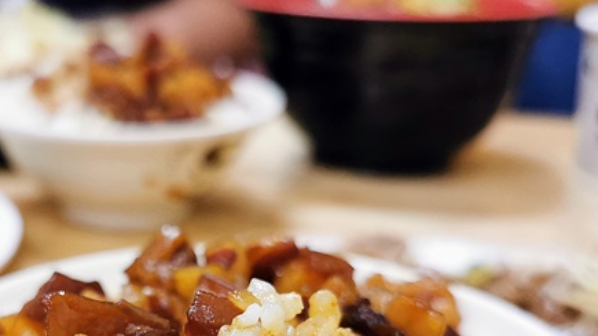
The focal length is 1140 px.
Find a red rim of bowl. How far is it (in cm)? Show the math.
Pixel: (309, 6)
Edge pixels: (238, 0), (557, 8)
Apparent size = √((557 − 238)² + (8 − 0)²) = 319 px
Real size ≈ 17.0 cm
Depth = focal length × real size / apparent size = 1140 × 17.0 / 319 = 60.8 cm
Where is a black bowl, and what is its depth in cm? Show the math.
Pixel: (393, 73)
Edge pixels: (267, 68), (517, 76)
Apparent size = √((517 − 267)² + (76 − 68)²) = 250 px
Real size ≈ 12.5 cm
Depth = focal length × real size / apparent size = 1140 × 12.5 / 250 = 57.0 cm
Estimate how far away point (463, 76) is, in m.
0.558
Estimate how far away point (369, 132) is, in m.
0.589
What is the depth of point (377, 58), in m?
0.552
